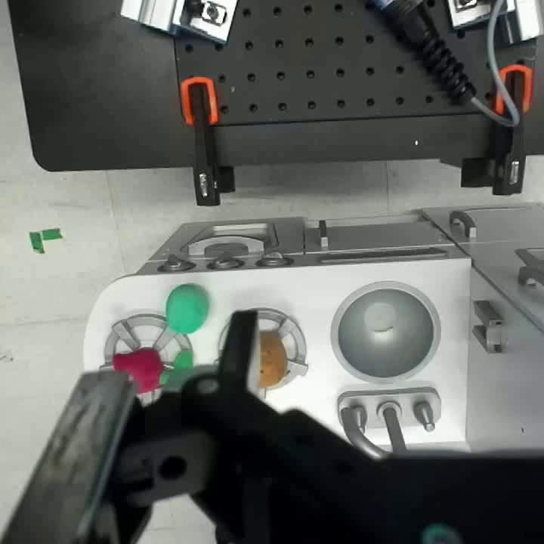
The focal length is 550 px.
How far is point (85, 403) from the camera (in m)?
0.106
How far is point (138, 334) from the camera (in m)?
0.828
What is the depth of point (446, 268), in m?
0.798
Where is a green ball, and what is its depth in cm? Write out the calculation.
Location: (188, 303)
Endpoints: (187, 284), (187, 333)
Span in the image = 333 - 284 = 49 px
Real span ~ 6.9 cm
Distance from the camera = focal length * real span / span in the image = 550 * 6.9 / 49 = 77.4 cm
